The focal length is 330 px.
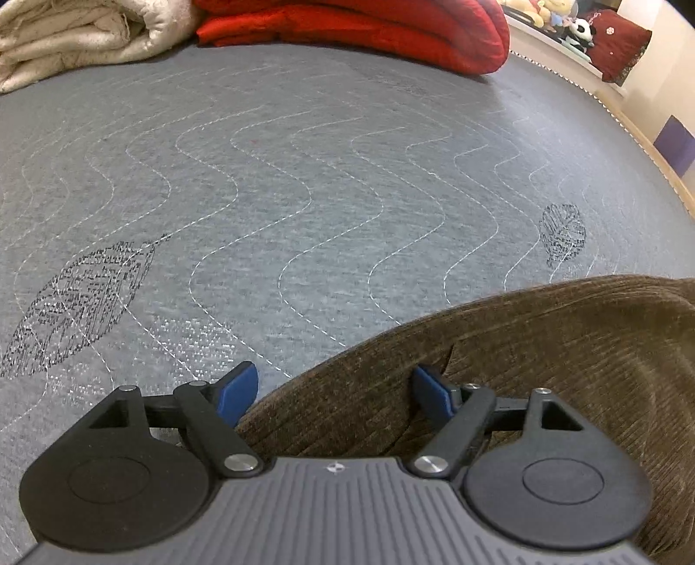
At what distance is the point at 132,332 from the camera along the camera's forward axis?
148 millimetres

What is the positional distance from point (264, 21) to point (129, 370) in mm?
522

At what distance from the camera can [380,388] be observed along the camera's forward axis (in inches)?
5.07

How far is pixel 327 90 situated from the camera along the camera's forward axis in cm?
32.9

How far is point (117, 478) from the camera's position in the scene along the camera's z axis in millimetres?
46

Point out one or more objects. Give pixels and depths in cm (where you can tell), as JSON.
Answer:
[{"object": "mattress", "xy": [304, 174], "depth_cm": 23.4}, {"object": "pants", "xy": [543, 348]}]

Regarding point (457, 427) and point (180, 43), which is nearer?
point (457, 427)

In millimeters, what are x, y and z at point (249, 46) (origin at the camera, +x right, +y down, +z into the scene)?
(-151, -399, 403)

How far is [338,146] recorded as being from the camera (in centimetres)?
26.2

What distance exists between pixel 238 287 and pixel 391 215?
0.118 metres

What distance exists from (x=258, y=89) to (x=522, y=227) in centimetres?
31.2

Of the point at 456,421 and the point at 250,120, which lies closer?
the point at 456,421

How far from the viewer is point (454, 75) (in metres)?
0.461

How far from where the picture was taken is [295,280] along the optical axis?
18.3 cm

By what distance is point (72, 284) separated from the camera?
153 millimetres

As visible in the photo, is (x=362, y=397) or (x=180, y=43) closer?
(x=362, y=397)

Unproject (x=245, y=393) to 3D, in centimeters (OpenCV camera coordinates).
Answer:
(-3.7, 4.0, 11.5)

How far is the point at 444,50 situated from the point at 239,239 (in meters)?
0.510
